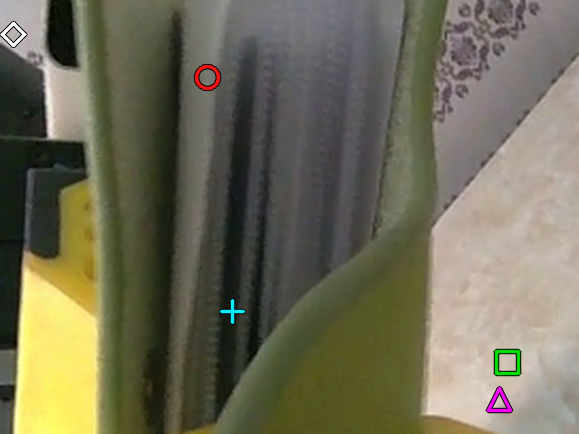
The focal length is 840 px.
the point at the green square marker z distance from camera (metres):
0.60
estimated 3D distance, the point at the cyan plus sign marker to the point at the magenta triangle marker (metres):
0.52
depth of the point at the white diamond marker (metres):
0.72
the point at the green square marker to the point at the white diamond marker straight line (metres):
0.49
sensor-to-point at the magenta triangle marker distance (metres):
0.58
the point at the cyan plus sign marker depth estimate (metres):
0.09
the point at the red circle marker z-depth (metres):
0.09
